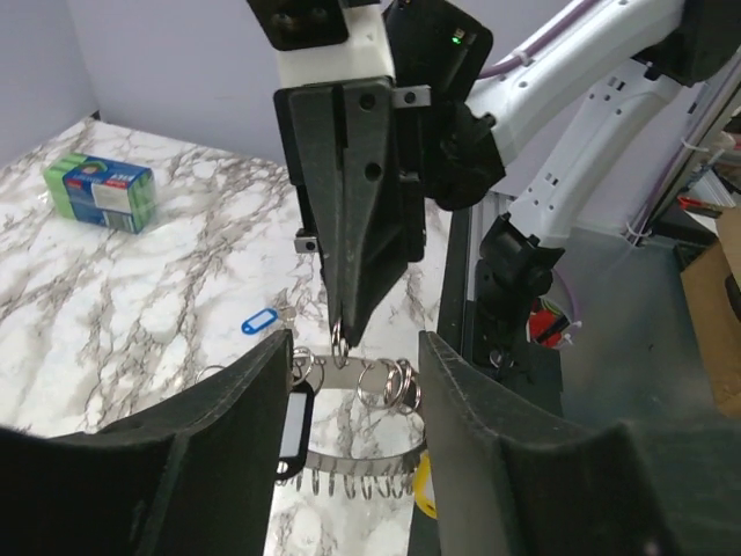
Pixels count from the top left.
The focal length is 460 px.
[request] Is the claim 'the blue tag at column 266, row 317 is nearer the camera than the black tag at column 296, row 429' false?
Options: yes | no
[reply] yes
[request] During a right-to-left gripper sweep in the camera's view, is the blue tag at column 266, row 317 reached before or after the gripper's present spot?
Options: after | before
[reply] after
